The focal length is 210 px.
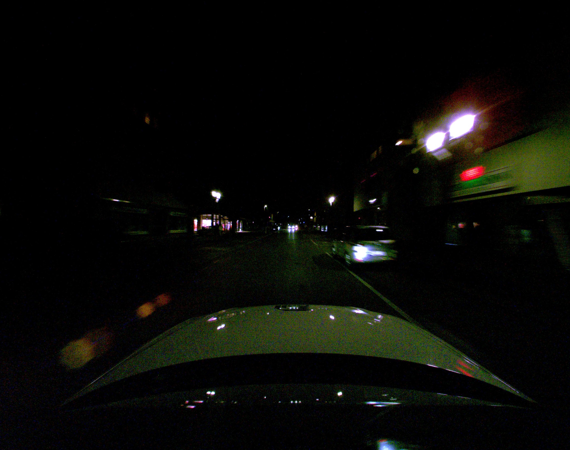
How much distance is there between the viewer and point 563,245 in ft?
20.1

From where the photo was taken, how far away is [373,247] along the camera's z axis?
23.0 ft

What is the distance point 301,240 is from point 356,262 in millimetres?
14595

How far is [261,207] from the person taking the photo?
221 feet

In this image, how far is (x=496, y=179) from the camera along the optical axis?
7.50m

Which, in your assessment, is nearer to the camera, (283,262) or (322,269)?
(322,269)

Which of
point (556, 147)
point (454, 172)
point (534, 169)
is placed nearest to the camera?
point (556, 147)

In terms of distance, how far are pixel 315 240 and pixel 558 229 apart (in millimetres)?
16627

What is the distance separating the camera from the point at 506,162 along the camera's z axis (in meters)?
7.35

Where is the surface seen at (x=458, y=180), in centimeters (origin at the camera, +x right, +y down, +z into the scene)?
(733, -185, 921)

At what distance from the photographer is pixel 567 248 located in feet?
20.0

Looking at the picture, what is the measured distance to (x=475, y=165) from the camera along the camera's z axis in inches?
336

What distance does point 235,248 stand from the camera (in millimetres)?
14342

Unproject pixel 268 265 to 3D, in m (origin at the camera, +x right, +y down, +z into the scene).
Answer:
(-0.77, 1.58, 8.10)

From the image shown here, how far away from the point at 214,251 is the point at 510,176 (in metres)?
13.1

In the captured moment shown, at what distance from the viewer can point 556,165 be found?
5.93 metres

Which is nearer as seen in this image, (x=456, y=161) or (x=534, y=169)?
(x=534, y=169)

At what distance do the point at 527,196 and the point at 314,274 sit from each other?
7.21 m

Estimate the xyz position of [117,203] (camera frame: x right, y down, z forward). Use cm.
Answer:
(-1231, -145, 1532)

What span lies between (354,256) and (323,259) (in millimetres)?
2602

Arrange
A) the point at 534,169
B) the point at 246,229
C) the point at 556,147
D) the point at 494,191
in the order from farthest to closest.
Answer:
1. the point at 246,229
2. the point at 494,191
3. the point at 534,169
4. the point at 556,147

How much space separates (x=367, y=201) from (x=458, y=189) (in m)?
11.4
